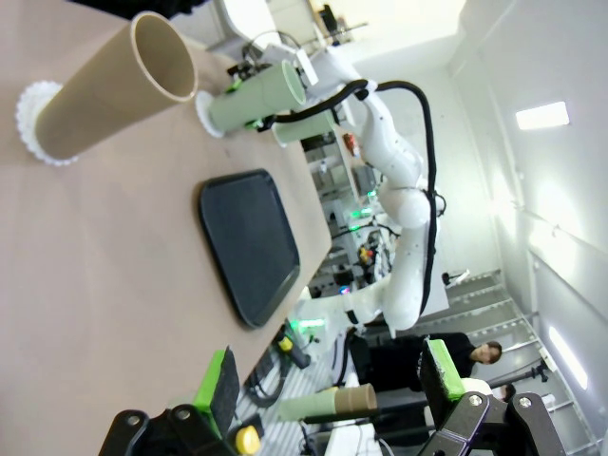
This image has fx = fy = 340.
- Pixel <534, 318> and pixel <141, 70>: which of them is farther from the lens?
Options: pixel <141, 70> | pixel <534, 318>
- pixel <534, 318>
- Pixel <448, 98> and pixel <9, 286>: which of them is farther from the lens?
Options: pixel <9, 286> | pixel <448, 98>
- pixel <448, 98>
- The tan cup at pixel <113, 90> and pixel <516, 300>: which of them is farther from the lens?
Options: the tan cup at pixel <113, 90> | pixel <516, 300>
- pixel <516, 300>
- does pixel <143, 181> sit further than 30 cm away from the lens
Options: No | Yes
- Yes
- how far away is pixel <208, 334> from the camera in this shot
Options: 98.9 cm | 21.1 cm | 45.6 cm | 214.2 cm
- 45.6 cm
- Give the 3D distance separating the tan cup at pixel <113, 90> and pixel <516, 300>.
Options: 1304.2 cm | 366.1 cm | 559.2 cm | 854.0 cm
- 559.2 cm
